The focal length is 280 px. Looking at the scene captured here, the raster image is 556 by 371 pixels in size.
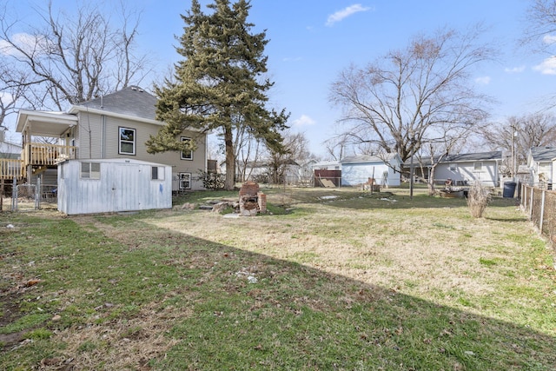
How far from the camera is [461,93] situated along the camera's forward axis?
1819 centimetres

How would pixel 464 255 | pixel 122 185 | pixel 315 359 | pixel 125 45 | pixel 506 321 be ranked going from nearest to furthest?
pixel 315 359
pixel 506 321
pixel 464 255
pixel 122 185
pixel 125 45

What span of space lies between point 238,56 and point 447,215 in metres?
12.9

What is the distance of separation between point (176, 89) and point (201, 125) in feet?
7.15

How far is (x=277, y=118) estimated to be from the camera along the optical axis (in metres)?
15.9

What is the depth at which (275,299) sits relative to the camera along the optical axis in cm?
331

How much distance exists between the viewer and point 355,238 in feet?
21.4

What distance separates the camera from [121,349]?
91.4 inches

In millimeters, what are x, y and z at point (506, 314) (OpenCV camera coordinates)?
(2467, 1386, 3002)

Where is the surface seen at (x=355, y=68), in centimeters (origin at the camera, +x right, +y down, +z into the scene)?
(591, -891, 2117)

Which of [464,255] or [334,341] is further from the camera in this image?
[464,255]

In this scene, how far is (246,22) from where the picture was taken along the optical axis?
15.7 meters

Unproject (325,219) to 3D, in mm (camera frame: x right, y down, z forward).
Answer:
(1570, 1123, 9234)

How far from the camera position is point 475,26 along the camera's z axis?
1766cm

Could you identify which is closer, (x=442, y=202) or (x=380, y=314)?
(x=380, y=314)

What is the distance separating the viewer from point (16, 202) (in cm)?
1062

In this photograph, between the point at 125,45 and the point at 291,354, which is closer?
the point at 291,354

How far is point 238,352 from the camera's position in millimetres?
2303

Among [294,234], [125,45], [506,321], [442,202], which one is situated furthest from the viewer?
[125,45]

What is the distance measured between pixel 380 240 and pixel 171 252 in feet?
14.7

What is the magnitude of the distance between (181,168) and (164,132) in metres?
3.54

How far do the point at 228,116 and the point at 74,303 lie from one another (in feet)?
42.6

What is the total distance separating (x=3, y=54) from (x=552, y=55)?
3408 centimetres
